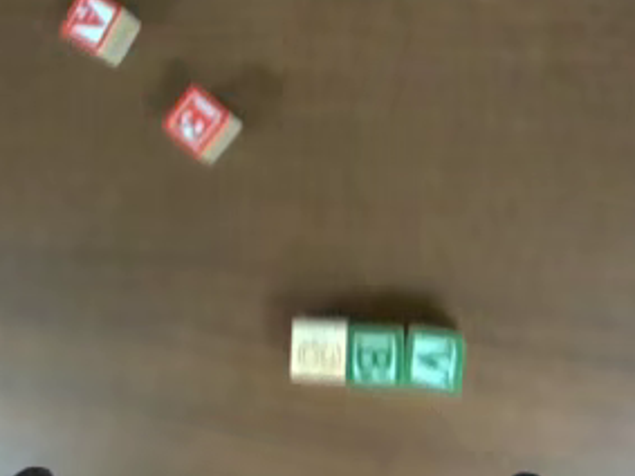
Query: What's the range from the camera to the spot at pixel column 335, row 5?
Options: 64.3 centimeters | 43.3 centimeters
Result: 43.3 centimeters
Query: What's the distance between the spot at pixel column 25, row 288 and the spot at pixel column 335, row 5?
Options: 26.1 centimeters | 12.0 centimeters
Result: 26.1 centimeters
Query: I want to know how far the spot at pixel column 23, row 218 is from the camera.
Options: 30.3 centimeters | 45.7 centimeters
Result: 45.7 centimeters
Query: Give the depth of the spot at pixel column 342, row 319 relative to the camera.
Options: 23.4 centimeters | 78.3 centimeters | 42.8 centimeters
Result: 42.8 centimeters
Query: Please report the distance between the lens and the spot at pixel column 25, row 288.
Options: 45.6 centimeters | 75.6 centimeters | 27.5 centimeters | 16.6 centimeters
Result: 45.6 centimeters
